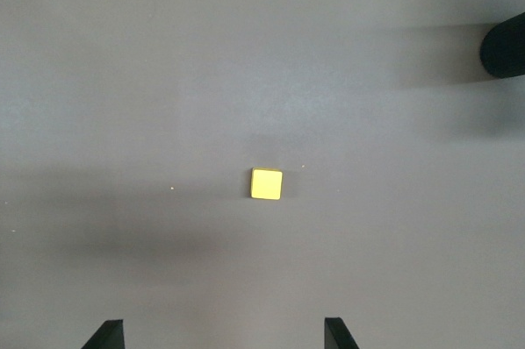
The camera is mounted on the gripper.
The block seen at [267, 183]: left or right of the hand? right
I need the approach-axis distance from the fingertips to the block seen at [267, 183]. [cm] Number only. 43.8
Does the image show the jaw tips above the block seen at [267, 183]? no
